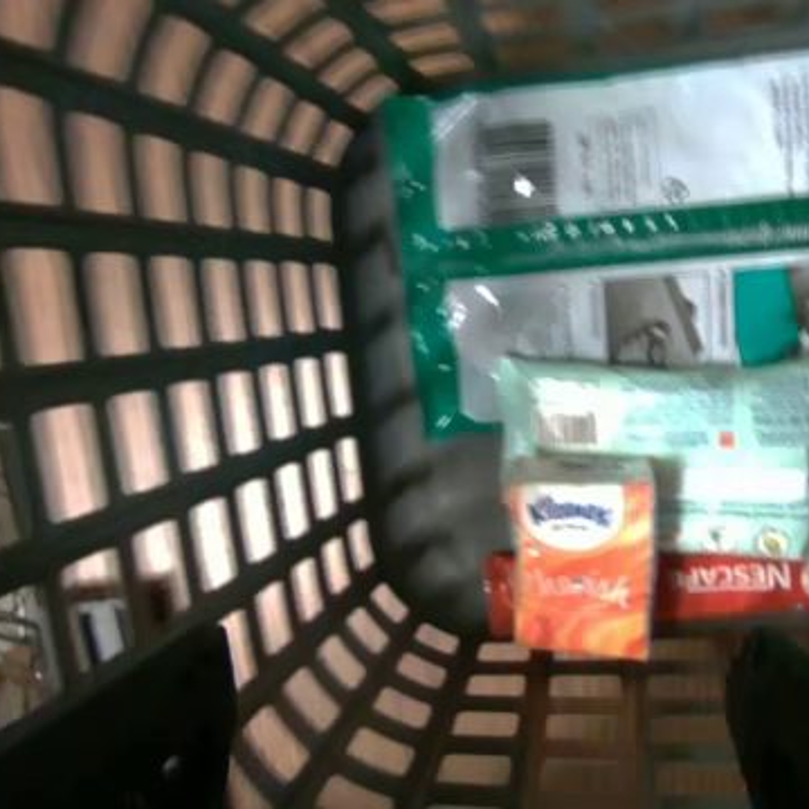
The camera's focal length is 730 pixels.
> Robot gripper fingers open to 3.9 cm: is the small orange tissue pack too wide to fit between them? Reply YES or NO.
YES
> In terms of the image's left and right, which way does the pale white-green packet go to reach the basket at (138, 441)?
left
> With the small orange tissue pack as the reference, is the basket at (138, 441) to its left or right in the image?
left
